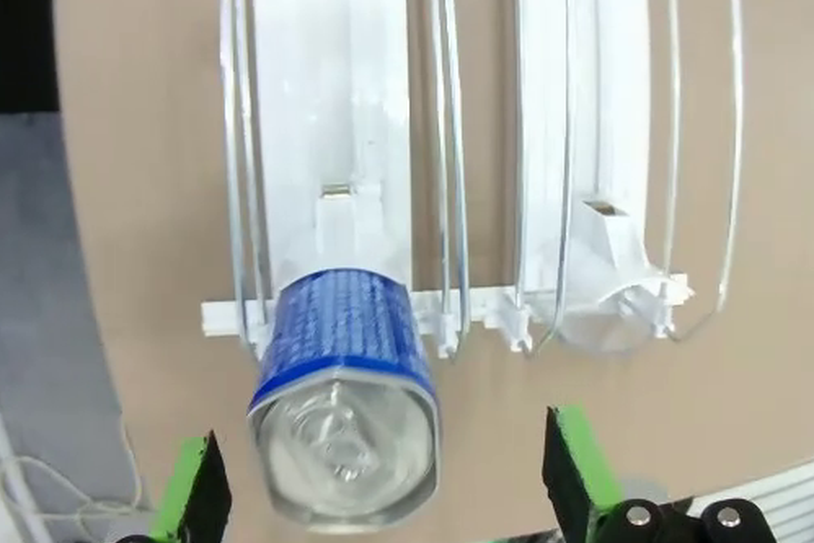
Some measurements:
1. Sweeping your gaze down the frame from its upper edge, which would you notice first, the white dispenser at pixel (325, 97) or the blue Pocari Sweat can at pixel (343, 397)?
the white dispenser
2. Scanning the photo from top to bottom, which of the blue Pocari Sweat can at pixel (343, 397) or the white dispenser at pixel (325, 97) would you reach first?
the white dispenser
